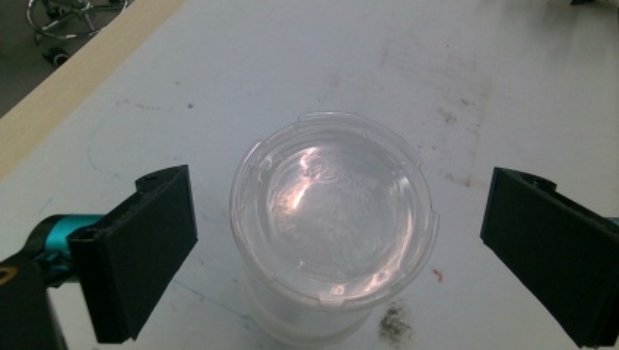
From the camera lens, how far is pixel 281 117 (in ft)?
1.024

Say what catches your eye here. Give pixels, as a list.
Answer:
- cup (332, 219)

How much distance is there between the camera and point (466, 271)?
25.7 cm

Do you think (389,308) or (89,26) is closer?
(389,308)

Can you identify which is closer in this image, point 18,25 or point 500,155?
point 500,155

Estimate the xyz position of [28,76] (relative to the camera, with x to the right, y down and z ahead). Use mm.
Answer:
(-1009, -354, 1128)

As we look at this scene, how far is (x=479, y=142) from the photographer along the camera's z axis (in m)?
0.316

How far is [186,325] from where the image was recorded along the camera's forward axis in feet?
0.738

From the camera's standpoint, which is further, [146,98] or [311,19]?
[311,19]

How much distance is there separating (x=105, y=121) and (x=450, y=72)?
362mm

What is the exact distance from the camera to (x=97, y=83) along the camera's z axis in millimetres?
334

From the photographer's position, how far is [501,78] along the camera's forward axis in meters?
0.359

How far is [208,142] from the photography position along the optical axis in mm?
294

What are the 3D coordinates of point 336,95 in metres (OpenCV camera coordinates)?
(0.028, -0.083, 0.329)

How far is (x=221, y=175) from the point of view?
0.917 feet

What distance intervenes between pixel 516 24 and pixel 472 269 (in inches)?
13.19

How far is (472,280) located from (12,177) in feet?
1.285

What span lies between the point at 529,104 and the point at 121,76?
0.433m
